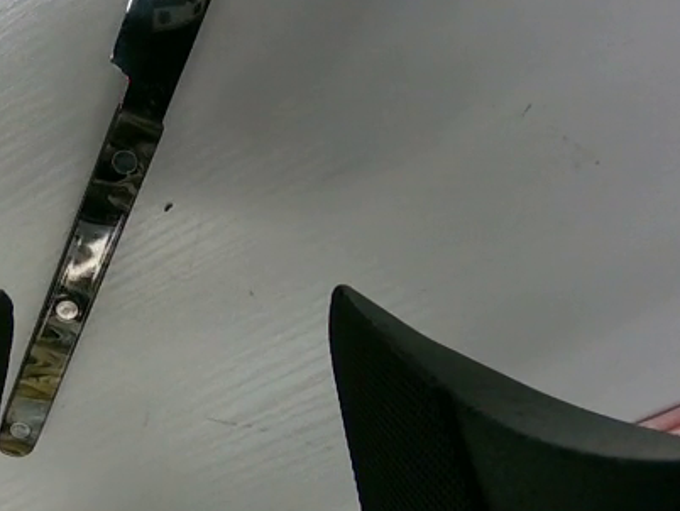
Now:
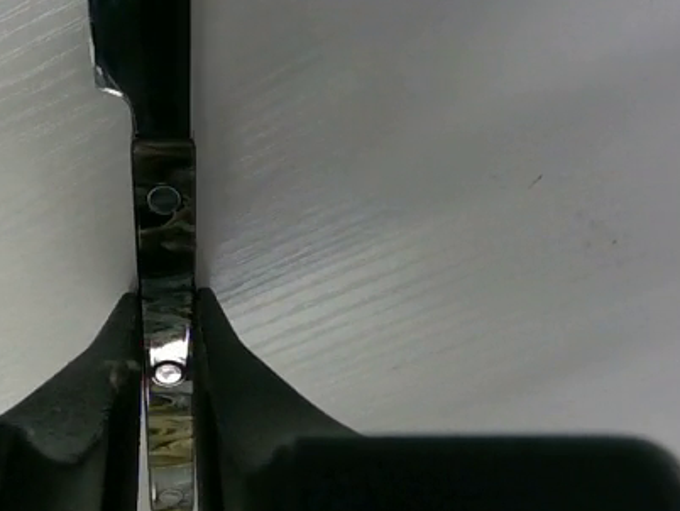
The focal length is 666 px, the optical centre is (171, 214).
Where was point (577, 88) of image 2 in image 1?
[551, 27]
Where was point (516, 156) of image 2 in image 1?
[510, 86]
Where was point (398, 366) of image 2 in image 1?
[428, 285]
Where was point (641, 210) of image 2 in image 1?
[616, 131]
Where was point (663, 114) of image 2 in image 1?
[622, 46]
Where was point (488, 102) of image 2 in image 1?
[482, 41]
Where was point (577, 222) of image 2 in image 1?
[565, 143]
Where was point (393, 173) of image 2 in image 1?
[412, 104]
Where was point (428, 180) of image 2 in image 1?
[441, 109]
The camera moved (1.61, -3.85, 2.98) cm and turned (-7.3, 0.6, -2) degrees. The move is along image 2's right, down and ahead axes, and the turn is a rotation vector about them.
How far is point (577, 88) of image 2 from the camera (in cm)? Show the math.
Match in image 1: (551, 27)
Lens distortion: small
Without the rotation = (551, 27) rotated by (7.3, -0.6, 2) degrees = (566, -53)
Disparity in y = -53 - 88 = -141 px
Pixels from centre = -53 - 214 = -267 px
Depth = (focal length · move down - pixels from centre · move ahead) / disparity = (666 · (-3.85) - (-267) · 2.98) / (-141) = (-2564.1 - (-795.66)) / (-141) = -1768.44 / (-141) = 12.5 cm
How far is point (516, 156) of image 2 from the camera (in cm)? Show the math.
Match in image 1: (510, 86)
Lens distortion: small
Without the rotation = (510, 86) rotated by (7.3, -0.6, 2) degrees = (518, 9)
Disparity in y = 9 - 156 = -147 px
Pixels from centre = 9 - 214 = -205 px
Depth = (focal length · move down - pixels from centre · move ahead) / disparity = (666 · (-3.85) - (-205) · 2.98) / (-147) = (-2564.1 - (-610.9)) / (-147) = -1953.2 / (-147) = 13.3 cm
